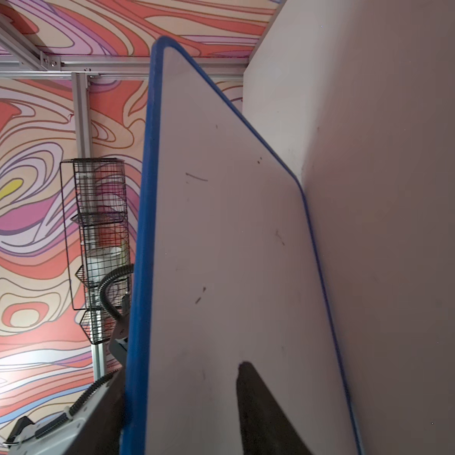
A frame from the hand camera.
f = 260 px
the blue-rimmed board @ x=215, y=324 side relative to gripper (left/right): Right
